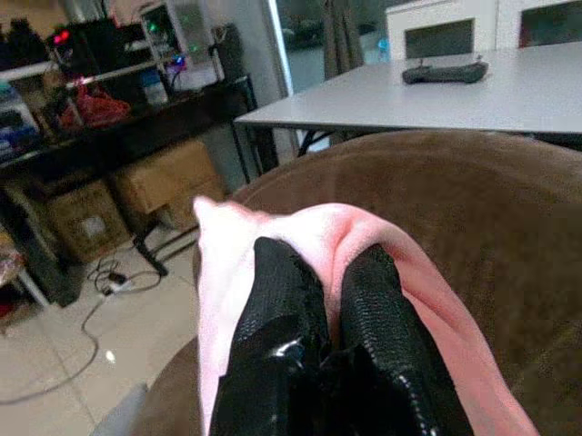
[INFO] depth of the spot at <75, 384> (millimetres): 1292
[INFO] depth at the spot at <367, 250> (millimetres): 83
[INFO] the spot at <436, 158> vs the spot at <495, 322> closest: spot at <495, 322>
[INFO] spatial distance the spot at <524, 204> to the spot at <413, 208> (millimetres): 156
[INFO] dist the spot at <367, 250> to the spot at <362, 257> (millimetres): 4
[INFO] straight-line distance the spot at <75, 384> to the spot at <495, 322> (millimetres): 1398
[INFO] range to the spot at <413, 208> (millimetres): 570
